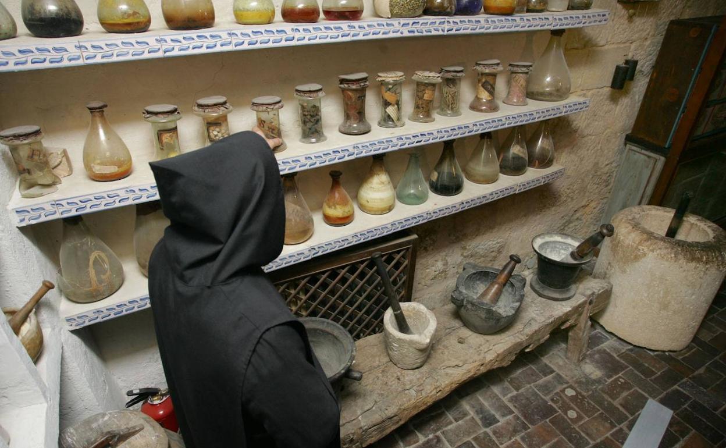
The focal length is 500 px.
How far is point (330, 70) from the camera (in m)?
1.826
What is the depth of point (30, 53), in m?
1.190
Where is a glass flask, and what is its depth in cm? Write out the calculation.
Pixel: (86, 264)
Edges: (69, 218), (100, 299)
Size in pixels = √((100 − 69)² + (299 − 218)²) = 87 px
True size ≈ 27.1 cm
Distance = focal length × true size / size in pixels = 500 × 27.1 / 87 = 155.7 cm
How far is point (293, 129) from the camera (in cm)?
182.3
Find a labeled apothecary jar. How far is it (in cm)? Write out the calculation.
Pixel: (353, 103)
Edges: (353, 73), (354, 134)
Size in pixels = √((354 − 353)² + (134 − 73)²) = 61 px
True size ≈ 21.8 cm
Distance = focal length × true size / size in pixels = 500 × 21.8 / 61 = 178.7 cm
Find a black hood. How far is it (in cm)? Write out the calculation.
Pixel: (221, 208)
Edges: (203, 284), (239, 133)
Size in pixels = √((239 − 203)² + (284 − 133)²) = 155 px
True size ≈ 33.5 cm
Distance = focal length × true size / size in pixels = 500 × 33.5 / 155 = 108.1 cm
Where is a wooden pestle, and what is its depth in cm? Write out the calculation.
Pixel: (29, 307)
Edges: (12, 331), (50, 281)
Size in pixels = √((50 − 12)² + (331 − 281)²) = 63 px
True size ≈ 16.7 cm
Distance = focal length × true size / size in pixels = 500 × 16.7 / 63 = 132.5 cm
